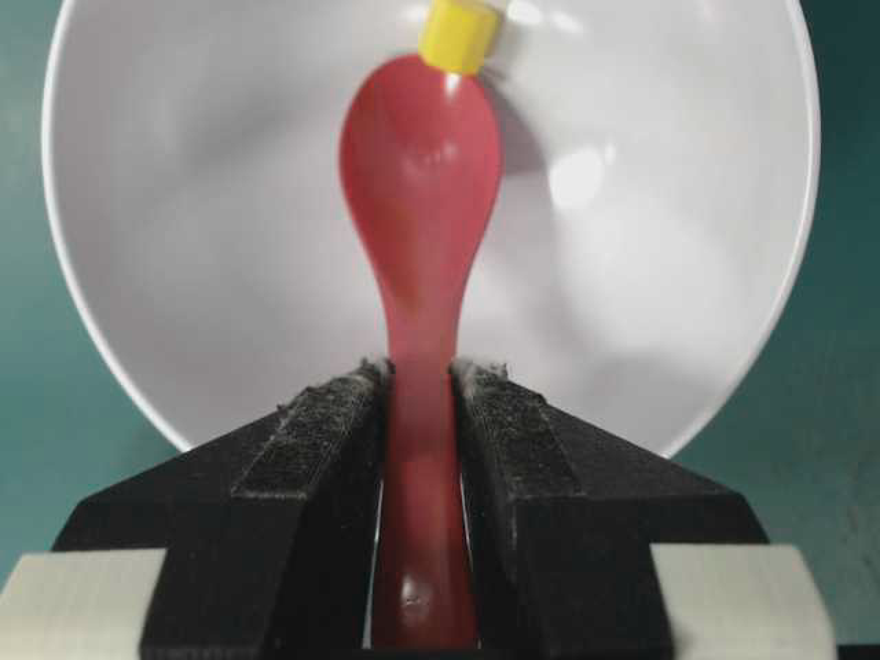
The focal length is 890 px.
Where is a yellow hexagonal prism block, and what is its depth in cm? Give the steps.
Position in the image: (461, 33)
Edges: (425, 23), (493, 46)
Span in the image = sqrt((493 - 425)^2 + (46 - 23)^2) = 72 px
True span: about 1.8 cm
Depth = focal length * true span / span in the image = 890 * 1.8 / 72 = 22.2 cm
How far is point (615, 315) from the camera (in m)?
0.210
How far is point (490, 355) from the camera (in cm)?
22.4
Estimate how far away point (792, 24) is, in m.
0.163
